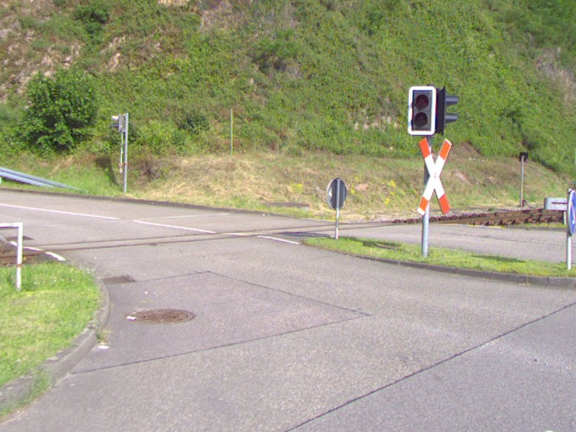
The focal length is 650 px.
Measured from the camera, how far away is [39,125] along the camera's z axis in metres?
24.4

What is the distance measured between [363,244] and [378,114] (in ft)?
74.3

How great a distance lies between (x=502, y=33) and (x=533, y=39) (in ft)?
10.8

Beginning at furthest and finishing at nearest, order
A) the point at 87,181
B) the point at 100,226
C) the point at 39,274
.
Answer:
1. the point at 87,181
2. the point at 100,226
3. the point at 39,274

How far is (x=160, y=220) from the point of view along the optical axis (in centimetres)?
1693

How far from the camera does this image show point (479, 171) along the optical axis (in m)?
31.8

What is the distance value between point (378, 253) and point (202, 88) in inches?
811

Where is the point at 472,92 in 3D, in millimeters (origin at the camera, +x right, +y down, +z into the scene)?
(11037, -7167, 39653)

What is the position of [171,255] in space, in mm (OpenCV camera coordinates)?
(-2000, 643, 11026)

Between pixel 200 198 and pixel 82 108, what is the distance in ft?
24.2

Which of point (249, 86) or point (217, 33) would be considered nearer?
point (249, 86)

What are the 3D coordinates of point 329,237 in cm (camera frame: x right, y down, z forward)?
(79, 39, 1292)

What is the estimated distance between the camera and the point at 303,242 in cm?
1266

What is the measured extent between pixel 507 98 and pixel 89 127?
91.0ft

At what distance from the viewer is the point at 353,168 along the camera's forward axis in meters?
26.7

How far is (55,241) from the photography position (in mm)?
13048

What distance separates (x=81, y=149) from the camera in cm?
2517

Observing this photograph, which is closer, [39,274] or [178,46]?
[39,274]

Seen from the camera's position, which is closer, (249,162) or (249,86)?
(249,162)

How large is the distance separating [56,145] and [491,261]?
19.8 m

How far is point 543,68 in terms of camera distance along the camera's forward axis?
157ft

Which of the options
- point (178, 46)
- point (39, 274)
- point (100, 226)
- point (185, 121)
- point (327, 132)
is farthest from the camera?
point (178, 46)

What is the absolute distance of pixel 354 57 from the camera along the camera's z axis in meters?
34.7
